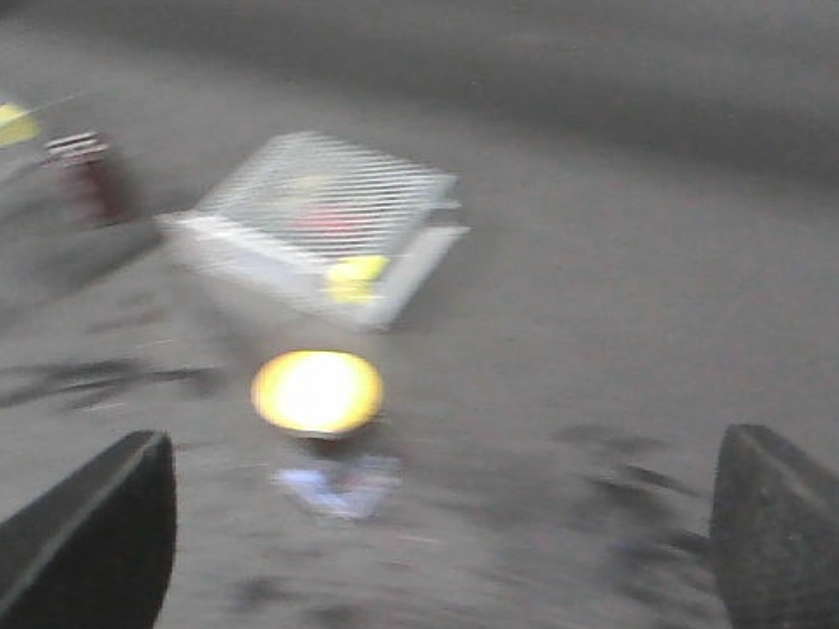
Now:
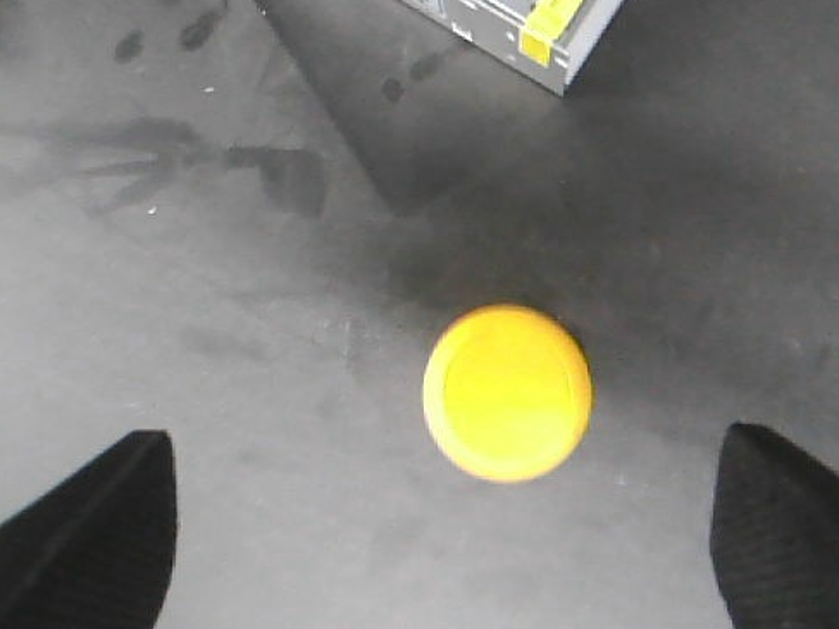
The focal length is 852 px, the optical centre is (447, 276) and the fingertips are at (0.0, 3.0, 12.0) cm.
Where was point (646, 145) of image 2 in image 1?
[434, 354]
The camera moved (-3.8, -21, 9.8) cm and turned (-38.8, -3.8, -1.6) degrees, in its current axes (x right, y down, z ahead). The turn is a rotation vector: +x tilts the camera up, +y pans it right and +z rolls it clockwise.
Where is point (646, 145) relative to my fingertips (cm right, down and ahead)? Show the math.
Match in image 1: (434, 354)
Lens distortion: small
Without the rotation = (434, 354) rotated by (38.8, 3.8, 1.6) degrees = (503, -290)
Parallax in y = -290 − 145 = -435 px
Pixels from centre = -290 − 276 = -566 px
Depth = (focal length × move down − pixels from centre × move ahead) ÷ parallax = (852 × (-21) − (-566) × 9.8) ÷ (-435) = (-17892 − (-5546.8)) ÷ (-435) = -12345.2 ÷ (-435) = 28.4 cm
Right of the camera = (x − centre x) × depth ÷ focal length = (646 − 447) × 28.4 ÷ 852 = 6.6 cm
Down from the camera = (y − centre y) × depth ÷ focal length = (145 − 276) × 28.4 ÷ 852 = -4.4 cm
Offset = (right, down, depth) − fingertips = (6.6, -4.4, 28.4) − (0.0, 3.0, 12.0) = (6.6, -7.4, 16.4) cm
If I closed now, would that point be between the fingertips? no
